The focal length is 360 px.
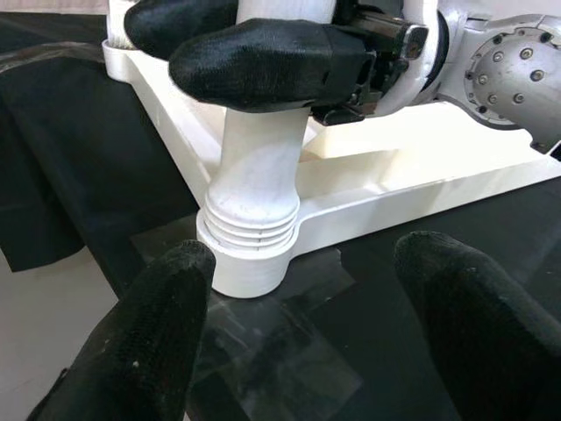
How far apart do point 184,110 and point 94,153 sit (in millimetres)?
79

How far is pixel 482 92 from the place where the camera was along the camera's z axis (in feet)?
0.60

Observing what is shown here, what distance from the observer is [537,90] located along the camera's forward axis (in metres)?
0.17

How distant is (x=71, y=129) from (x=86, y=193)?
9.6cm

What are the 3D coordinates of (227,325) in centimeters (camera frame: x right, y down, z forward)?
(-3.0, 6.0, 18.7)

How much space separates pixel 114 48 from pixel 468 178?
365 mm

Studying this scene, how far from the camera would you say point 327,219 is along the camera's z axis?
22.8 centimetres

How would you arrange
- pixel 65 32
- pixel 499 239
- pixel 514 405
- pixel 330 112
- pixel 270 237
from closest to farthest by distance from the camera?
pixel 514 405
pixel 330 112
pixel 270 237
pixel 499 239
pixel 65 32

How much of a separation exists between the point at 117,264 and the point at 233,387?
96 millimetres

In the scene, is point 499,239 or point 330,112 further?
point 499,239

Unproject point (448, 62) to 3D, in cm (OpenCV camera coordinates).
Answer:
(8.3, -7.6, 18.1)

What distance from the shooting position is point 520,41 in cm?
16.7

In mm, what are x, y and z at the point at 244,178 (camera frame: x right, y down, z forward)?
(-19, -15, 165)

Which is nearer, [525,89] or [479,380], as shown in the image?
[479,380]

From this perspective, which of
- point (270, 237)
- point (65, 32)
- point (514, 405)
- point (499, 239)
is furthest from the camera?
point (65, 32)

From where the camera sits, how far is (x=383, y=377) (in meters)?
0.18

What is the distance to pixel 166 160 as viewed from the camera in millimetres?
290

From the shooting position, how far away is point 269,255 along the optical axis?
186 millimetres

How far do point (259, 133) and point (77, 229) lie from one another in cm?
14.9

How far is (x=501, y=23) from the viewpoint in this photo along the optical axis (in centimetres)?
16.9

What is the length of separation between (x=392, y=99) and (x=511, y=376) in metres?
0.12

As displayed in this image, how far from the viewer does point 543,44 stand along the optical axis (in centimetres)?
16.2

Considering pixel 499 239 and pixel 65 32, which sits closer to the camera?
pixel 499 239
